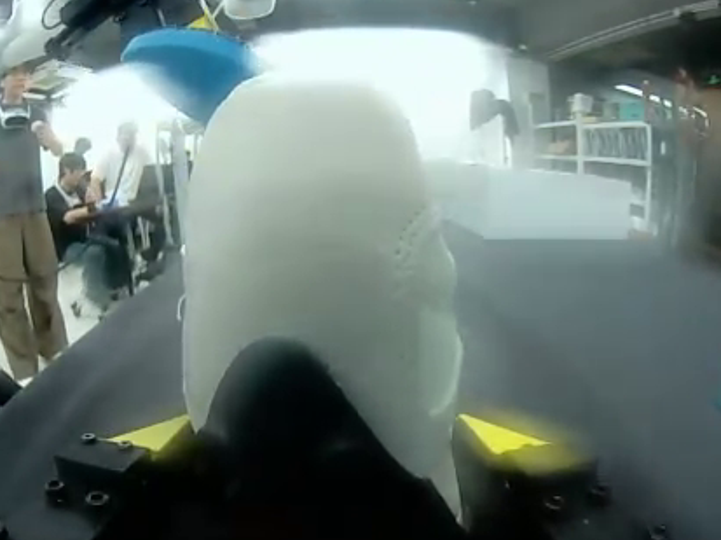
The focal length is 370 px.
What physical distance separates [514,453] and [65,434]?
0.592 feet

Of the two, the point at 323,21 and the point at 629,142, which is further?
the point at 323,21

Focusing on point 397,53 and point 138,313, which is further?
point 397,53

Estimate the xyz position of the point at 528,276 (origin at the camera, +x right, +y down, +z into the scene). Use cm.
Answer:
(15.8, 0.5, 32.2)

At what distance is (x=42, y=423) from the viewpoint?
0.390 feet

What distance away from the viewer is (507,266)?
1.169 feet

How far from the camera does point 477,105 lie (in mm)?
4516

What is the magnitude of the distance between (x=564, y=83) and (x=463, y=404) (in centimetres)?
588.0

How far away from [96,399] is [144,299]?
6.47 inches

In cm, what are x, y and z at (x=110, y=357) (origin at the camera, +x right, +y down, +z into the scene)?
(-15.7, 5.4, 19.0)

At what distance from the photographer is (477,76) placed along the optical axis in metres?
4.517

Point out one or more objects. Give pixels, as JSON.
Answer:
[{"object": "shoe", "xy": [311, 235]}]

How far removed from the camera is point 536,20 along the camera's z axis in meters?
3.645

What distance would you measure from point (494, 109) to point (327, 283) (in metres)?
5.315

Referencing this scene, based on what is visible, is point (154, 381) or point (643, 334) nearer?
point (154, 381)

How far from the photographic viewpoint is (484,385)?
163 mm

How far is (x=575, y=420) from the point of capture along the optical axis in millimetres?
130

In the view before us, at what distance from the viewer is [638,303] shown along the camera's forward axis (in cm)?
24.9
